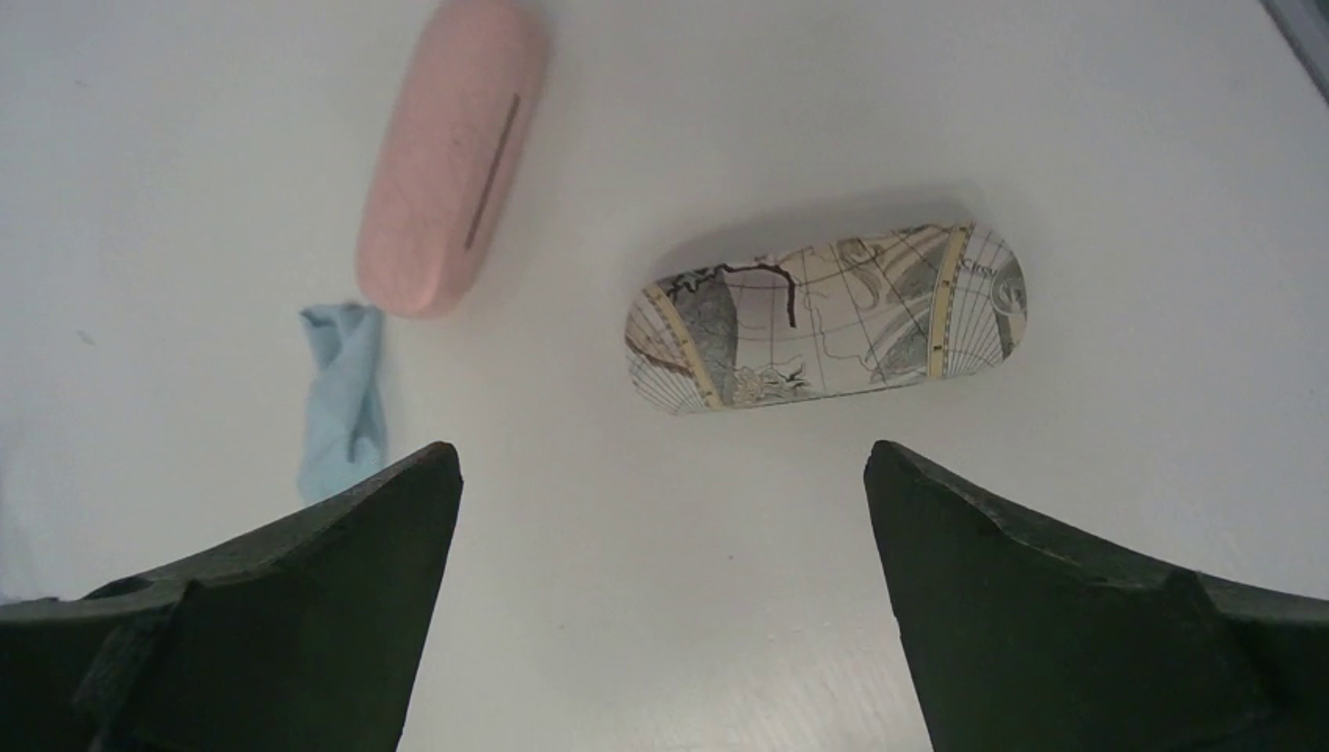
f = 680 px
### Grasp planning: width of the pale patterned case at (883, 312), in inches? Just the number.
2.3

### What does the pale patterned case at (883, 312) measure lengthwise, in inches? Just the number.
6.0

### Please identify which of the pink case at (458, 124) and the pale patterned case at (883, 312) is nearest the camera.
pale patterned case

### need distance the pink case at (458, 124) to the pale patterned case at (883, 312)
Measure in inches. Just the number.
8.1

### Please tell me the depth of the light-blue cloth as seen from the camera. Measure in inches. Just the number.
14.2

